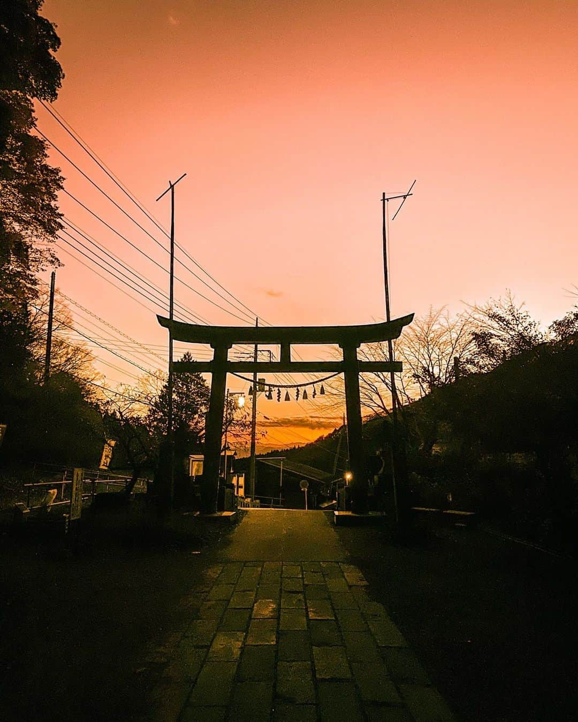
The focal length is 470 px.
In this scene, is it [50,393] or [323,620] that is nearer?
[323,620]

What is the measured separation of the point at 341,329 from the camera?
15.2 meters

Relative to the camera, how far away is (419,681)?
4.01m

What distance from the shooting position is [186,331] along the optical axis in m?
15.6

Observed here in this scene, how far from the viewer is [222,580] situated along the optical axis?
7.45 metres

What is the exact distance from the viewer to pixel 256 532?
40.5 ft

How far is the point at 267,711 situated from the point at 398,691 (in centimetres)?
111

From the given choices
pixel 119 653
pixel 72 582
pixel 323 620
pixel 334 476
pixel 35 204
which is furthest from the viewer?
pixel 334 476

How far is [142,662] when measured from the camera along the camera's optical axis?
4.35 m

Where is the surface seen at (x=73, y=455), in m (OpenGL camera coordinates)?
(-11.82, -5.21, -25.59)

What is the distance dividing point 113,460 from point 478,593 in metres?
30.4

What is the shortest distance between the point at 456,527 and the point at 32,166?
14.7 metres

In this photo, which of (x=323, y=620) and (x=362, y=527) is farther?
(x=362, y=527)

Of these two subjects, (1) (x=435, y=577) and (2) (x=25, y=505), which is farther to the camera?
(2) (x=25, y=505)

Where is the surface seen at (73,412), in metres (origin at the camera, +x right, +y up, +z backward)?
(-11.84, -2.84, -25.62)

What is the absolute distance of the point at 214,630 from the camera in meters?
5.21

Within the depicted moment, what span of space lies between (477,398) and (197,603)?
6.61 metres

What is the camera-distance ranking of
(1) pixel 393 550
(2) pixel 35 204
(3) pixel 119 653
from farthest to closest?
(2) pixel 35 204
(1) pixel 393 550
(3) pixel 119 653

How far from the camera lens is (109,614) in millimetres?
5734

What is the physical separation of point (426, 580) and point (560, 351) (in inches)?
188

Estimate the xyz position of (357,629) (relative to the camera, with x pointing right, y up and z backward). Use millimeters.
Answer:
(775, -3054, -5297)

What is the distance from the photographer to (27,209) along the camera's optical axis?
1231cm

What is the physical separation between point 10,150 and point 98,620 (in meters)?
11.3
